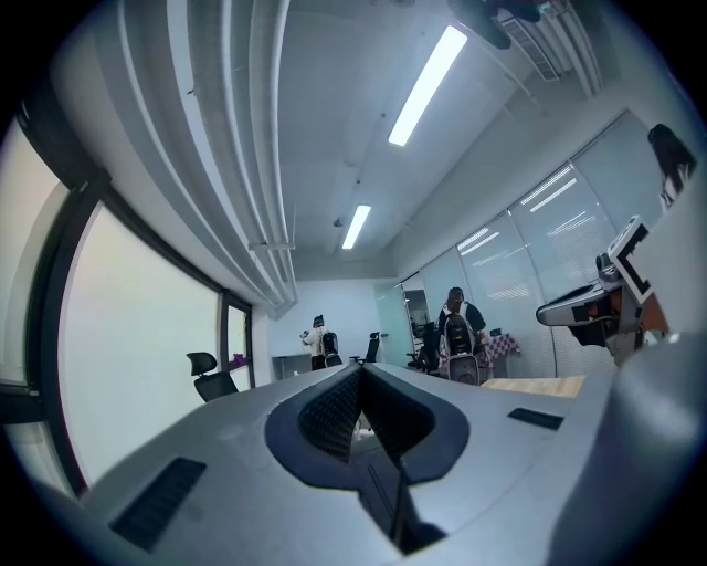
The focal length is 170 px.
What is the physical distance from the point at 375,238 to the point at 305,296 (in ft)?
6.985

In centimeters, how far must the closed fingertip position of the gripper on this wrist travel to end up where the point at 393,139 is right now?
185.8

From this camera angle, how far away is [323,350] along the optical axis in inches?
96.88

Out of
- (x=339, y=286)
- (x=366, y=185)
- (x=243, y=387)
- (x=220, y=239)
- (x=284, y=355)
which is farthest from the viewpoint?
(x=339, y=286)

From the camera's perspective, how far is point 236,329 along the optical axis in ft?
6.364

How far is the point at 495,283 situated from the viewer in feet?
6.538

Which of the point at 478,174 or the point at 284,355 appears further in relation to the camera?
the point at 284,355

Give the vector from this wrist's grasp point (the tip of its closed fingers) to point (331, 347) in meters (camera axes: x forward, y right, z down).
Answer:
(2.390, -0.401, 0.969)

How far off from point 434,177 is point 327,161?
1.744 meters

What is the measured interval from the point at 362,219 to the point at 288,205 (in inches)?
48.16

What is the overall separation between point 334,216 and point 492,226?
2606mm

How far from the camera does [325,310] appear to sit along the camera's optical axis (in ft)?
11.942

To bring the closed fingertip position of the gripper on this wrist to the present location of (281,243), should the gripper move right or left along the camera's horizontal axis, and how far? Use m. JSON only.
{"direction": "left", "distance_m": 0.666}

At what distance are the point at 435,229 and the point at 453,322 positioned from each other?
6.629 feet

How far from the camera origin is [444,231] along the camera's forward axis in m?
2.780

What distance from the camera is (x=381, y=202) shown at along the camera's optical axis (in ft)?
9.258

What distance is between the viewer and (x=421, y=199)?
2856 mm

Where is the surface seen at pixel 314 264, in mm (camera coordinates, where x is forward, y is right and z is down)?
(3932, -1030, -428)

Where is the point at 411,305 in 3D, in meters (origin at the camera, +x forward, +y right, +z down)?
(4.020, 1.352, 0.577)

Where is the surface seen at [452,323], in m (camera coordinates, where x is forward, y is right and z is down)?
(1.661, 1.043, 0.449)

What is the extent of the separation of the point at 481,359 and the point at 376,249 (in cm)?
360.6

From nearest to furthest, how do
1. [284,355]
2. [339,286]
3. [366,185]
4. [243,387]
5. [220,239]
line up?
[220,239] → [243,387] → [366,185] → [284,355] → [339,286]

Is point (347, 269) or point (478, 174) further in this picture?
point (347, 269)

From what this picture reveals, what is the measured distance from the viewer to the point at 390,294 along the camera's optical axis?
424.8 cm

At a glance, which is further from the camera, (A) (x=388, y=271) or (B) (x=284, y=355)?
(A) (x=388, y=271)

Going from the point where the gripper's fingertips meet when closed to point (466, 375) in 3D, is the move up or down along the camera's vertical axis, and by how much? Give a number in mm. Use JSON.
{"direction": "down", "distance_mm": 930}

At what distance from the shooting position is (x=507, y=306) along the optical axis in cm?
181.3
